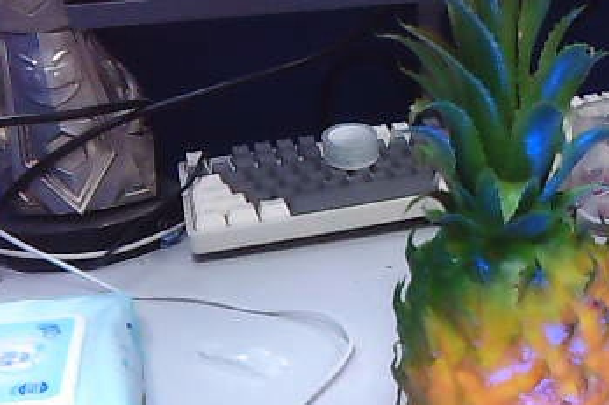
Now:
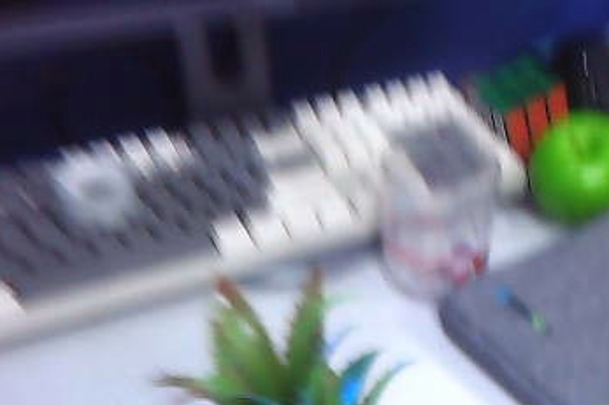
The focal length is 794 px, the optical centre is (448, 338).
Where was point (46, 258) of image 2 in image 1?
[309, 184]
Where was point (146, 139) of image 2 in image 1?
[387, 122]
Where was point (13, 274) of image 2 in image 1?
[285, 192]
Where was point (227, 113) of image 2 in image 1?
hidden
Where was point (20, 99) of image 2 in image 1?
[300, 94]
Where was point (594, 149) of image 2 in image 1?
out of view
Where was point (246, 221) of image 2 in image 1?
hidden
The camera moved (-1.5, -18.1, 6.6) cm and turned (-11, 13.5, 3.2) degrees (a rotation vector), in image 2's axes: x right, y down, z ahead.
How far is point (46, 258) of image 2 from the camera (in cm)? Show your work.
Same point in image 1: (309, 184)
Lens distortion: small
Without the rotation = (309, 184) rotated by (11, -13.5, -3.2) degrees = (73, 13)
Disparity in y = 13 - 258 = -245 px
Pixels from centre = 13 - 338 = -325 px
Depth = (focal length · move down - pixels from centre · move ahead) / disparity = (794 · (-18.1) - (-325) · 6.6) / (-245) = (-14371.4 - (-2145)) / (-245) = -12226.4 / (-245) = 49.9 cm
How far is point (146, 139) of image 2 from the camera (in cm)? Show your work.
Same point in image 1: (387, 122)
Lens distortion: small
Without the rotation = (387, 122) rotated by (11, -13.5, -3.2) degrees = (160, -60)
Disparity in y = -60 - 139 = -199 px
Pixels from centre = -60 - 338 = -398 px
Depth = (focal length · move down - pixels from centre · move ahead) / disparity = (794 · (-18.1) - (-398) · 6.6) / (-199) = (-14371.4 - (-2626.8)) / (-199) = -11744.6 / (-199) = 59.0 cm
